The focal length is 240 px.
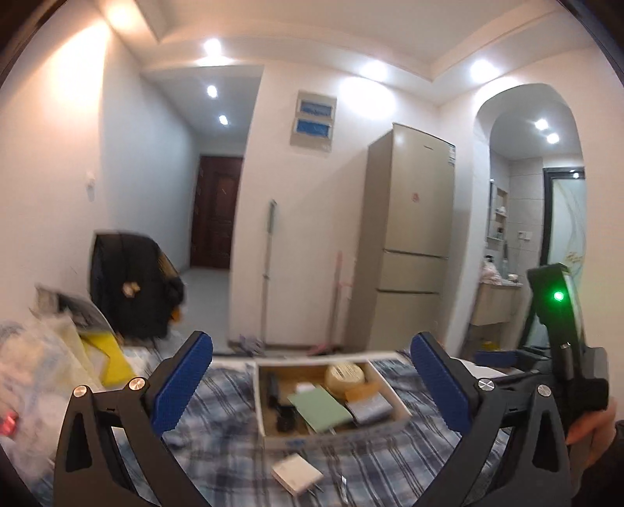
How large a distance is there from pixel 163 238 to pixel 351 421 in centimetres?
342.5

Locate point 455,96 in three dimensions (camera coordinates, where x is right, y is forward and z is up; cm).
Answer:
(132.5, 151.2, 154.3)

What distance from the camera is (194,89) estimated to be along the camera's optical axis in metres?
1.917

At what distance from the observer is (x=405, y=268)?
1433 mm

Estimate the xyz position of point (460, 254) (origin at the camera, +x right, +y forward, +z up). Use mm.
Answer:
(1171, 1634, 74)

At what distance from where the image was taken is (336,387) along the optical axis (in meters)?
0.397

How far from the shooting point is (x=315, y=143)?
1.682 metres

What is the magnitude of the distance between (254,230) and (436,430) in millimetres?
1638

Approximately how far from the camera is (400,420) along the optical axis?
0.303 meters

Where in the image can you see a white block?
(297, 475)

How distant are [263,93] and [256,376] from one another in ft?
6.454

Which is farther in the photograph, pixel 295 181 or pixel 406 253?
pixel 295 181

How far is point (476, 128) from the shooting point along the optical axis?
141.5cm

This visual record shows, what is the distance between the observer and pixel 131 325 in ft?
3.630

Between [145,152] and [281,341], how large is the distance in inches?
95.93

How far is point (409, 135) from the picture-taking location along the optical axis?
4.221ft

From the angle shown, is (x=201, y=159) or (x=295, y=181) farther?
(x=201, y=159)

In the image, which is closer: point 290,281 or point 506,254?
point 290,281
